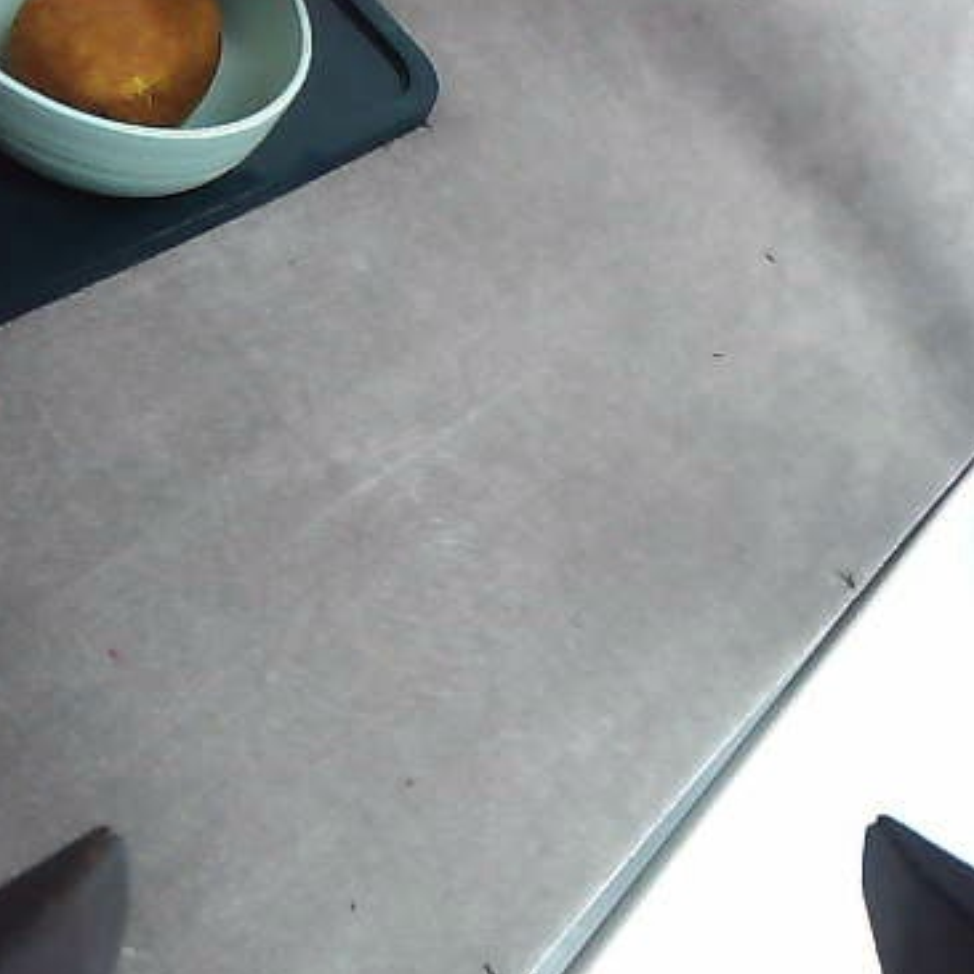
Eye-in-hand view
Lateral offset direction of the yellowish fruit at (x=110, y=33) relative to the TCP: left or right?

left

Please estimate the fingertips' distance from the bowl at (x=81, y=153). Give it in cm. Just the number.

31.4

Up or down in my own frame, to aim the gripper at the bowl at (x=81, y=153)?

up

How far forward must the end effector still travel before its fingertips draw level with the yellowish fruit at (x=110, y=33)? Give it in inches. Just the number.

11.8

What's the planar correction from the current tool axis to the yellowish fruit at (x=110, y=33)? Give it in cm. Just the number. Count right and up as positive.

[-12.0, 9.4]

